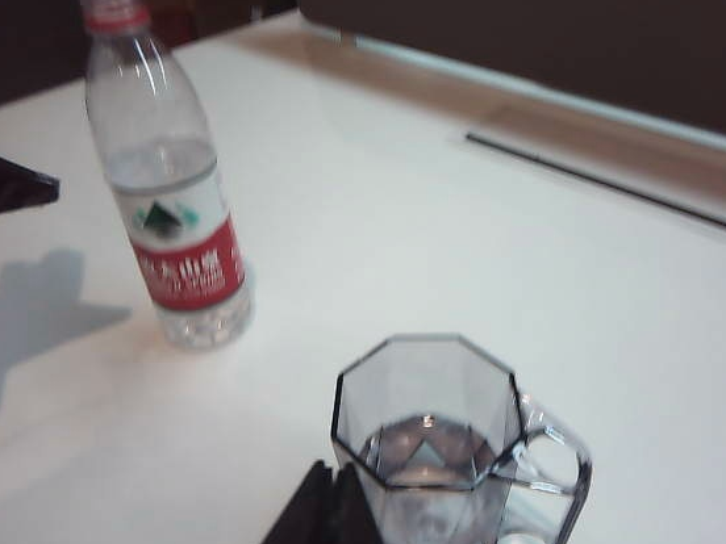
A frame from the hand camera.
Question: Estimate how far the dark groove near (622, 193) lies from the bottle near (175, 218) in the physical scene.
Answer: about 406 millimetres

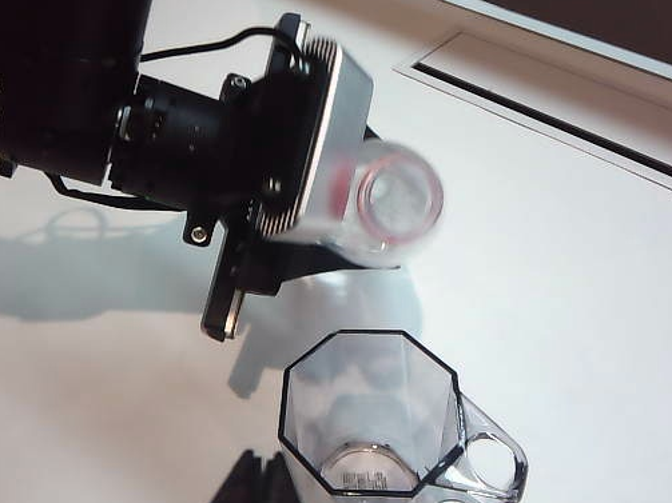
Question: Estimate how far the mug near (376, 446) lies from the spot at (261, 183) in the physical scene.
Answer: about 182 millimetres

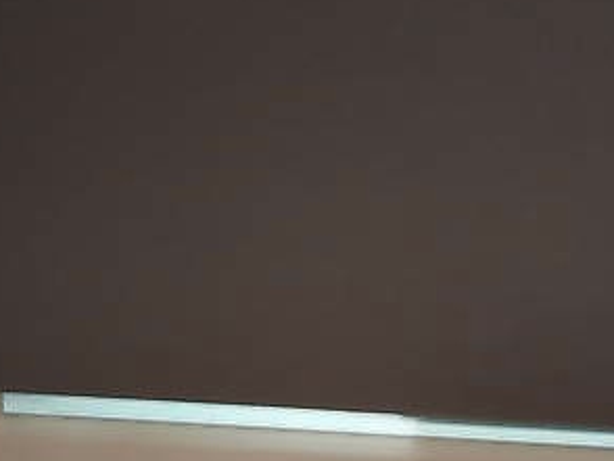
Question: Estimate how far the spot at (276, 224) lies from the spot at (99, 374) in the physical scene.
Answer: about 169 millimetres

